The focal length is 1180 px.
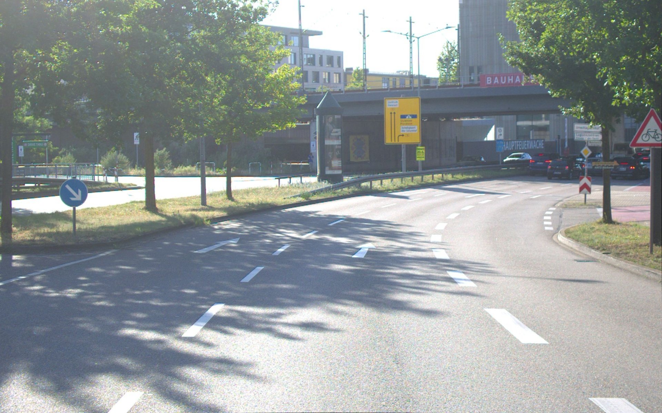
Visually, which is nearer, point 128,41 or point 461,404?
point 461,404

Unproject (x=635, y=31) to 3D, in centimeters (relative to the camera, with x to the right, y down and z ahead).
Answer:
(609, -337, 2344)

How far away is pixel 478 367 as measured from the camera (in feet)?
32.5

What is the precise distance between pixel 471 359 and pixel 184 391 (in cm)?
295

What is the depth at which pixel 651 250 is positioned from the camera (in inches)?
915

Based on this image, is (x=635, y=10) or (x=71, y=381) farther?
(x=635, y=10)

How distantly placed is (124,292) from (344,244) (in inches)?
466

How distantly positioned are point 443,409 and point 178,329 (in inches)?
175

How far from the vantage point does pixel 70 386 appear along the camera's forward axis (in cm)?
862

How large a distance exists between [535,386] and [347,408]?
1.66 metres

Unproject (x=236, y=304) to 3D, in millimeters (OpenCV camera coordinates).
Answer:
(-1124, 1237, 14356)

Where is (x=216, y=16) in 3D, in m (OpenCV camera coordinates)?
(-3.62, -5.98, 38.12)

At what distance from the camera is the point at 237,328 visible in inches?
479

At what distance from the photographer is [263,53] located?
46.5m

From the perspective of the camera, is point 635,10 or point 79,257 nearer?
point 79,257

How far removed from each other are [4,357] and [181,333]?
7.14 feet

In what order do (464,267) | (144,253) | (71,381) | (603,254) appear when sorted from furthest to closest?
1. (603,254)
2. (144,253)
3. (464,267)
4. (71,381)

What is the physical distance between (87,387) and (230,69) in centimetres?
2967

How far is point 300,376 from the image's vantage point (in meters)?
9.36

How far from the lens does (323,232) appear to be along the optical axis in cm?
3125

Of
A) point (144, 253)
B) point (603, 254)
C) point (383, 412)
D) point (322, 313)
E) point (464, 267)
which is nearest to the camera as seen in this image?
point (383, 412)

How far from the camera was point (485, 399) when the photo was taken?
8.48m

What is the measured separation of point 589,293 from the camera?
16.6m
